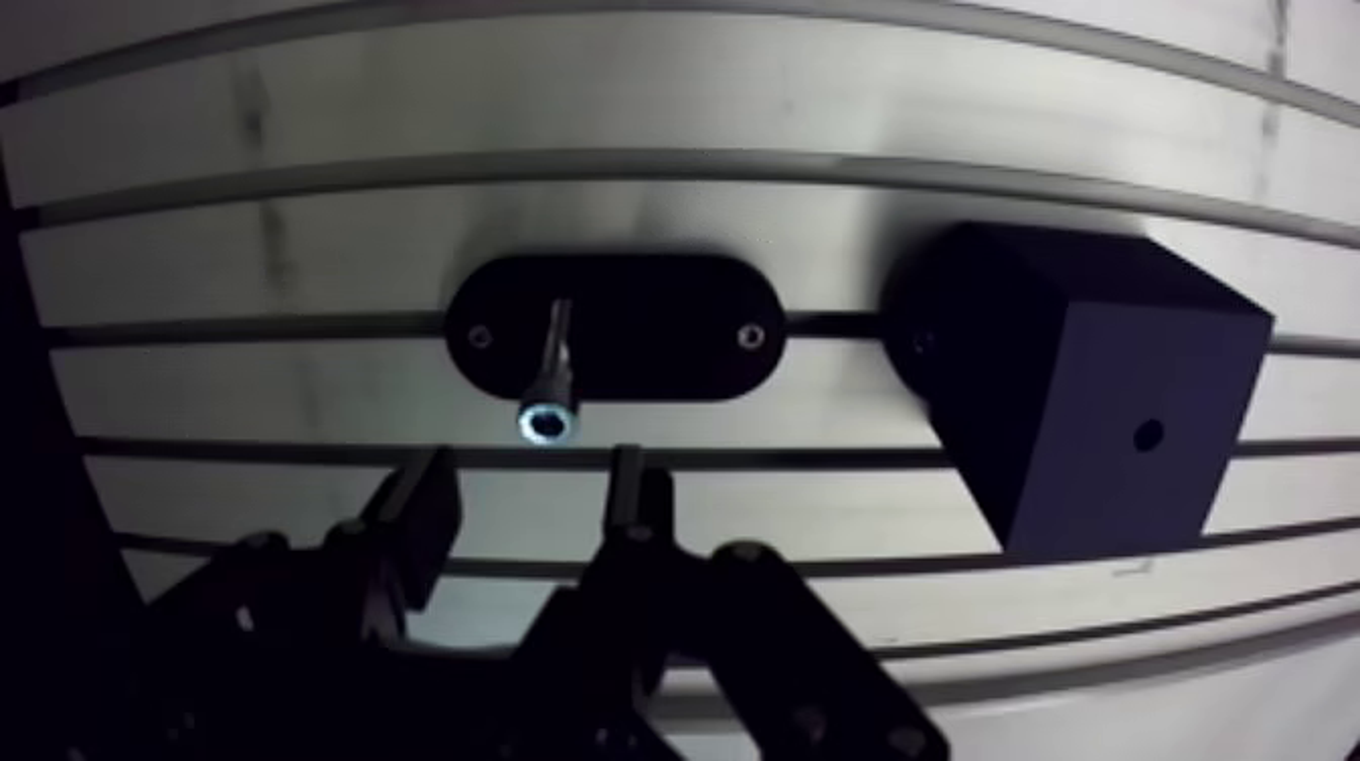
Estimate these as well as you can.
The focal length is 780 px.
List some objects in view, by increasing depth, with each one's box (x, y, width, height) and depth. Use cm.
metal bolt: [793, 706, 35, 39]; 9.2 cm
black box: [882, 223, 391, 338]; 17.6 cm
metal bolt: [516, 300, 61, 145]; 19.7 cm
black oval plate: [445, 251, 342, 150]; 22.6 cm

